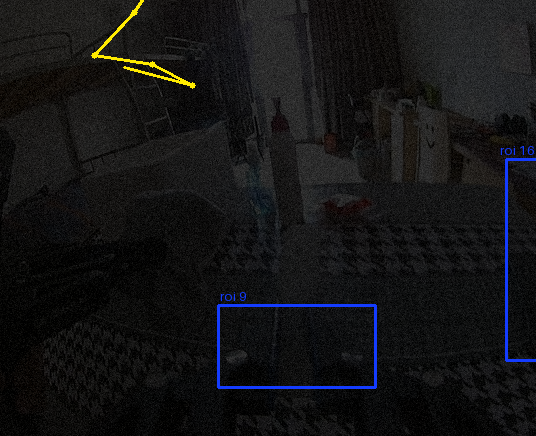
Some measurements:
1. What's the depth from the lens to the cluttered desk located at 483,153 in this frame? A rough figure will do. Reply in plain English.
That's 26in.
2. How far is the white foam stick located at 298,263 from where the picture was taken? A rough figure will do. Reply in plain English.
6in from the camera.
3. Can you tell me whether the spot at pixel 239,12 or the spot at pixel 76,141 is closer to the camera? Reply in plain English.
The spot at pixel 76,141 is closer to the camera.
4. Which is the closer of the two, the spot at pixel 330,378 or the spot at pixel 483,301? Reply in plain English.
The spot at pixel 330,378 is closer.
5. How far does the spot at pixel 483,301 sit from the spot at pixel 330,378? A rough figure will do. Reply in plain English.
About 11in apart.
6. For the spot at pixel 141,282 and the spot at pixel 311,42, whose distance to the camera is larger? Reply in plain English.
That would be the spot at pixel 311,42.
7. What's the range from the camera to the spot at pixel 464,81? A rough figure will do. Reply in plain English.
Looks like 54in.
